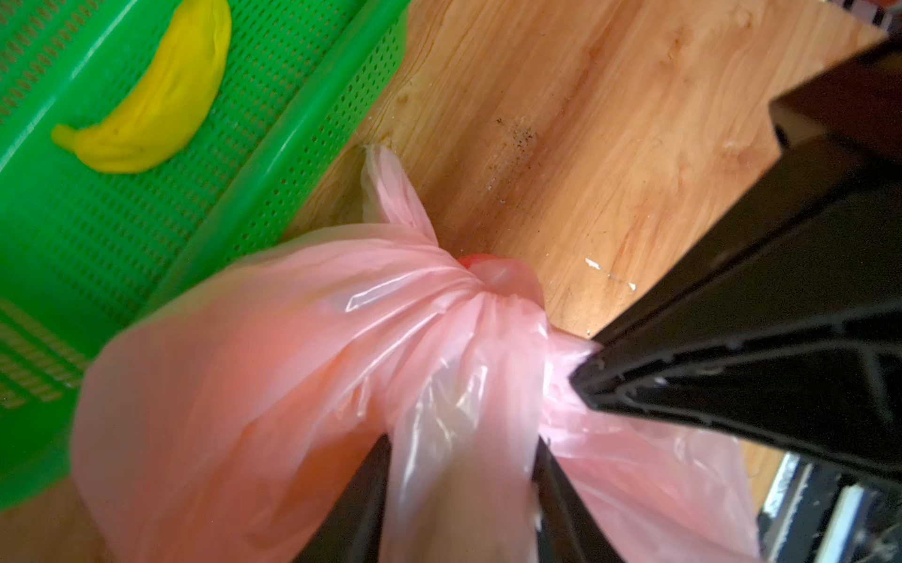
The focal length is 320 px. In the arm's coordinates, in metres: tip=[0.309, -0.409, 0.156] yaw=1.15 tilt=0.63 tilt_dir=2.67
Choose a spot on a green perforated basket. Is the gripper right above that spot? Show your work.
Green perforated basket: at (292, 146)
Where the gripper would land: (455, 451)
Gap right in the image ≈ -0.086 m
Gap up in the image ≈ 0.126 m
Image right, in the arm's axes = (cos(yaw), sin(yaw)) = (cos(1.15), sin(1.15)) = (0.408, 0.913)
Image up, in the arm's axes = (-sin(yaw), cos(yaw)) = (-0.913, 0.408)
Move = gap right * image right + gap up * image up = -0.086 * (0.408, 0.913) + 0.126 * (-0.913, 0.408) = (-0.150, -0.027) m
Target = tip + move = (0.309, -0.409) + (-0.150, -0.027) = (0.159, -0.436) m
Distance to move = sqrt((-0.150)^2 + (-0.027)^2) = 0.152 m
Lined up (within 0.02 m)? 0.152 >= 0.02, so no
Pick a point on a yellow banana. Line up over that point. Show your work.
Yellow banana: at (151, 106)
Where the gripper would land: (455, 451)
Gap right in the image ≈ -0.200 m
Gap up in the image ≈ 0.173 m
Image right, in the arm's axes = (cos(yaw), sin(yaw)) = (cos(1.15), sin(1.15)) = (0.408, 0.913)
Image up, in the arm's axes = (-sin(yaw), cos(yaw)) = (-0.913, 0.408)
Move = gap right * image right + gap up * image up = -0.200 * (0.408, 0.913) + 0.173 * (-0.913, 0.408) = (-0.240, -0.112) m
Target = tip + move = (0.309, -0.409) + (-0.240, -0.112) = (0.069, -0.521) m
Distance to move = sqrt((-0.240)^2 + (-0.112)^2) = 0.265 m
Lined up before moving (within 0.02 m)? 0.265 >= 0.02, so no
